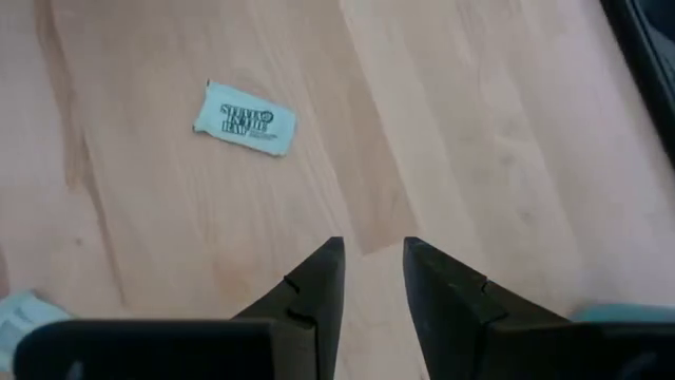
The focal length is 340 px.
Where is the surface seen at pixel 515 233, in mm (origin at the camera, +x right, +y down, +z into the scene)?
(142, 33, 274)

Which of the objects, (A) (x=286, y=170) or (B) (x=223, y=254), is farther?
(A) (x=286, y=170)

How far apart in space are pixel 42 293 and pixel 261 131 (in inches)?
5.78

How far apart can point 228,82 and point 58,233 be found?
13.0cm

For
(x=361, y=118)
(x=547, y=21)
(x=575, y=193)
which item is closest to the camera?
(x=361, y=118)

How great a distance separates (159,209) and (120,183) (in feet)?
0.09

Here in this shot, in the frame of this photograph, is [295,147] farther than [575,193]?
No

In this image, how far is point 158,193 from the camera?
201 millimetres

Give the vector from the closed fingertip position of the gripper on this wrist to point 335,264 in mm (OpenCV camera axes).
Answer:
(-11, -1, -25)

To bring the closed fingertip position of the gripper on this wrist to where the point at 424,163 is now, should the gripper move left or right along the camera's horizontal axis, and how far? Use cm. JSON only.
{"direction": "right", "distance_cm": 5.4}

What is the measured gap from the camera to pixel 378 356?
0.22 meters

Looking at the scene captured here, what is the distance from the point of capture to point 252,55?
9.26 inches

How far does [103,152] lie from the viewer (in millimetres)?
196

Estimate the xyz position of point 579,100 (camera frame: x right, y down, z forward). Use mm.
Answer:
(232, -89, 327)

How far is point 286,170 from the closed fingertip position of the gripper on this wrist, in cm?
13.1

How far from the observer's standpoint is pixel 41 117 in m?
0.19

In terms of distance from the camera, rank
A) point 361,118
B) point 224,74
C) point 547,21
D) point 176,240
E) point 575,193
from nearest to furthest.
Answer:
1. point 176,240
2. point 224,74
3. point 361,118
4. point 575,193
5. point 547,21

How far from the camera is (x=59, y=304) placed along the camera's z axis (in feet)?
0.58

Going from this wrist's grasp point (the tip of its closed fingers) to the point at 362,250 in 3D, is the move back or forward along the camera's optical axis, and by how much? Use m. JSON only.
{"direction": "forward", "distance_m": 0.124}

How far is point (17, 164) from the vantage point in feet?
0.60

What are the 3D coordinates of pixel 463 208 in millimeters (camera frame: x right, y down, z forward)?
(96, 12, 264)

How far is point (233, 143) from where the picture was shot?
0.22 meters

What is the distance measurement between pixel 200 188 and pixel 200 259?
0.140 ft

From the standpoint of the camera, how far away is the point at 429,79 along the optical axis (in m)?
0.28

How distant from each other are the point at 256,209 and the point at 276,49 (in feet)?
0.38

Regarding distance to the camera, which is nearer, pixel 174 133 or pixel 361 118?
pixel 174 133

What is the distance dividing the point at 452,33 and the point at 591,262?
0.23m
